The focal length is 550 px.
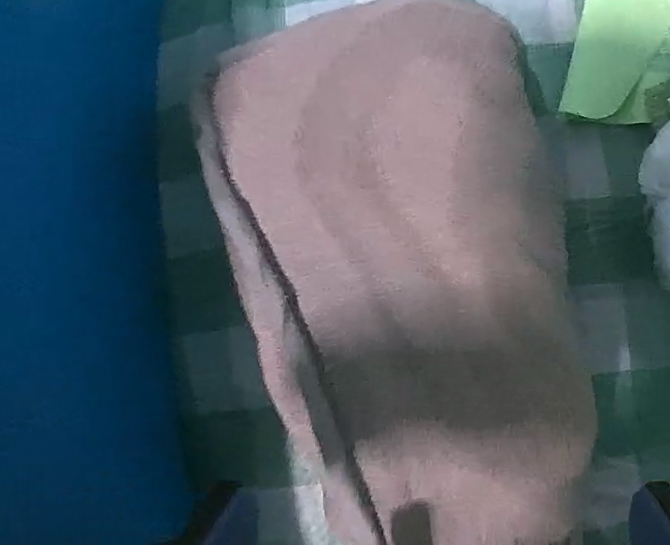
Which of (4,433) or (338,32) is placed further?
(338,32)

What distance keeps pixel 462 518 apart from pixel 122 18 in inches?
7.54

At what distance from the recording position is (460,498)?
123 mm

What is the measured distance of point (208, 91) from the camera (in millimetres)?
166

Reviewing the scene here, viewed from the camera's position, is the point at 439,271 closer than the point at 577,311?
Yes

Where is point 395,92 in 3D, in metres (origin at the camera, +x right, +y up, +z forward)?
(0.015, 0.050, 0.147)

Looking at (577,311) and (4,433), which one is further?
(577,311)

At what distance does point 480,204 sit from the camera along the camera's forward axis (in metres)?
0.138

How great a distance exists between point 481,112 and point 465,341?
63 mm

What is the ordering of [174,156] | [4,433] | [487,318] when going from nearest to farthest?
[4,433], [487,318], [174,156]

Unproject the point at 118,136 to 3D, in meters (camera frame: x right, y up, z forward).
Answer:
(-0.073, 0.046, 0.170)

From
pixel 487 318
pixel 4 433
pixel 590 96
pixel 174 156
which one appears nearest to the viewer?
pixel 4 433

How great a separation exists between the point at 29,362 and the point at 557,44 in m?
0.185

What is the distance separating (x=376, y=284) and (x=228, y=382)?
2.96 inches

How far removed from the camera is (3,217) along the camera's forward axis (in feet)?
0.372

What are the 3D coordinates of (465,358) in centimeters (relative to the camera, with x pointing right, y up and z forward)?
(3.2, -2.1, 13.2)

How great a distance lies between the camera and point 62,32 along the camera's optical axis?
0.449 feet

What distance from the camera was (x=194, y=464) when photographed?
0.190m

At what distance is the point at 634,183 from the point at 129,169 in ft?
0.554

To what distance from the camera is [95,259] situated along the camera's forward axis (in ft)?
0.499

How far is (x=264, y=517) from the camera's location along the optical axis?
0.184 metres

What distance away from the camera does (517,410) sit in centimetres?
12.5

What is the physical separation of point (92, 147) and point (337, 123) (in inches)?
2.95
